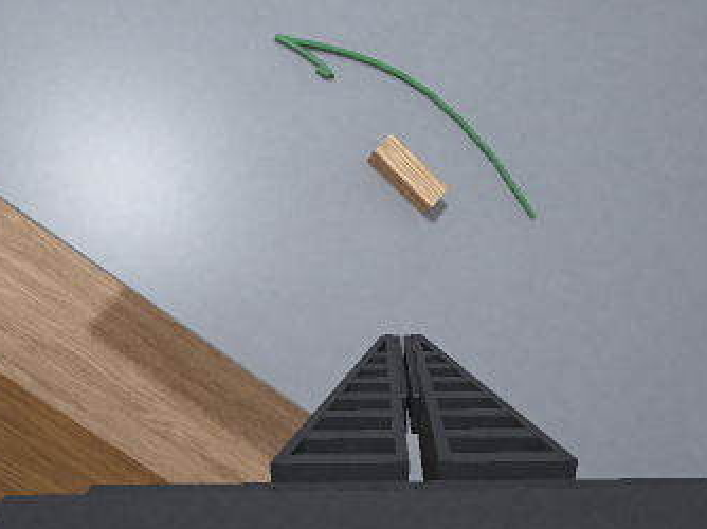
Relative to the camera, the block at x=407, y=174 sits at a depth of 38.4 cm.
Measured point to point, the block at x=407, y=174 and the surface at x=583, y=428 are 26.6 cm apart.
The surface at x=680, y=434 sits 43.7 cm from the camera.
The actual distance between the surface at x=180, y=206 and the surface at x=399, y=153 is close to 17.1 cm.
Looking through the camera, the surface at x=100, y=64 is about 36.3 cm away.
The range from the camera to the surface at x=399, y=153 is 38.5 cm.
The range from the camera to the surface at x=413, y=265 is 39.9 cm.
